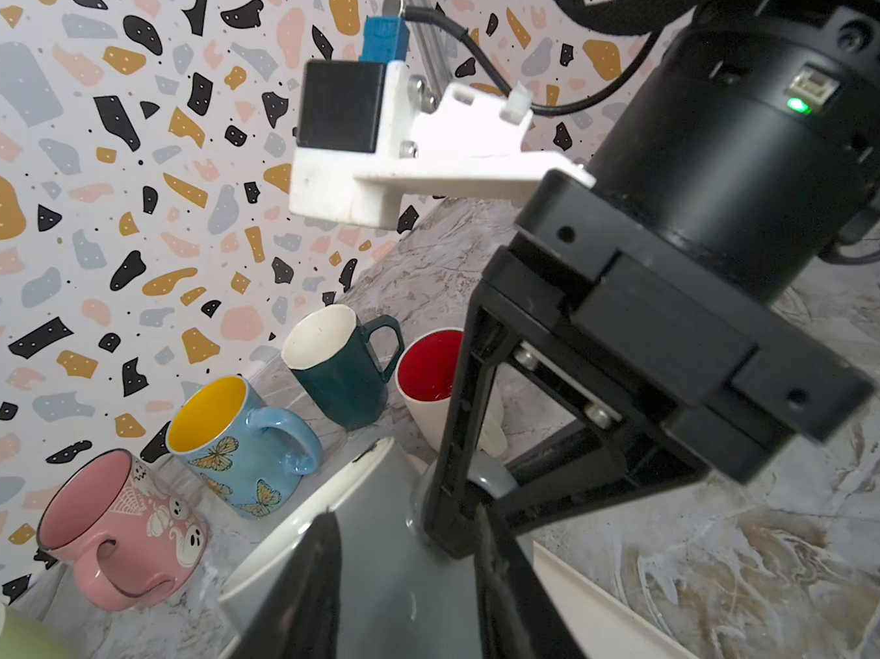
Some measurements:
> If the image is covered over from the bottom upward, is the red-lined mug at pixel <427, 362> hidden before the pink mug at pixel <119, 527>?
no
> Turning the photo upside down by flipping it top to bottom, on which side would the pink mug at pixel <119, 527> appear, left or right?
left
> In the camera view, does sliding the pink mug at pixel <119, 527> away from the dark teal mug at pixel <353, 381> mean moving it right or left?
left
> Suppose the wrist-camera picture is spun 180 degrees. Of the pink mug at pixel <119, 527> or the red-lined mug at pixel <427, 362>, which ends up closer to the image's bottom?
the red-lined mug
